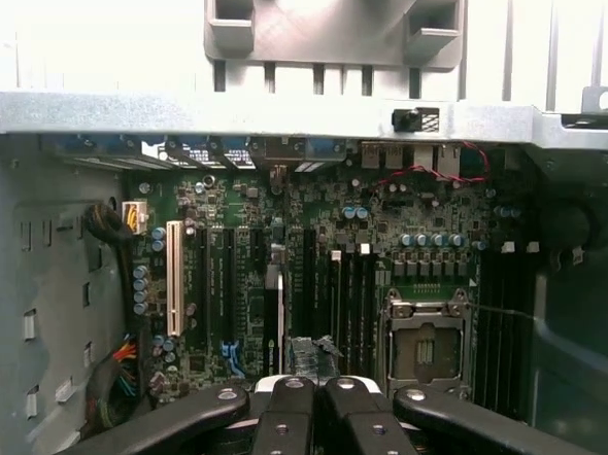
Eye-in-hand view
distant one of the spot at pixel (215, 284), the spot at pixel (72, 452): The spot at pixel (215, 284)
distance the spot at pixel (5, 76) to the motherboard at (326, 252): 28 cm
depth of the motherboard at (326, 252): 32 cm
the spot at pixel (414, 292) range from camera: 33 cm
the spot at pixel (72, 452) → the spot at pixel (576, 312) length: 33 cm
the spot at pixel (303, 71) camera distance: 33 cm
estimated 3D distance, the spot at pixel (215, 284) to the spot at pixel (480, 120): 22 cm
